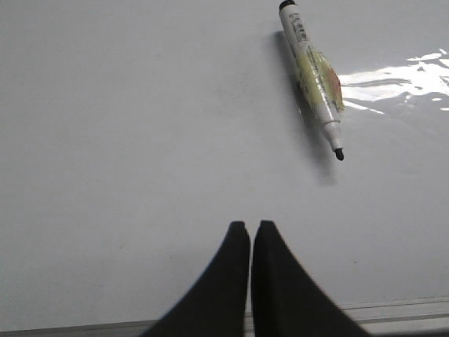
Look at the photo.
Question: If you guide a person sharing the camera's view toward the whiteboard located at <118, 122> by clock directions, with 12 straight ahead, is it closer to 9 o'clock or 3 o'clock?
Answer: 9 o'clock

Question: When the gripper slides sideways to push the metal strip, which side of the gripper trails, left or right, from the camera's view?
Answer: left

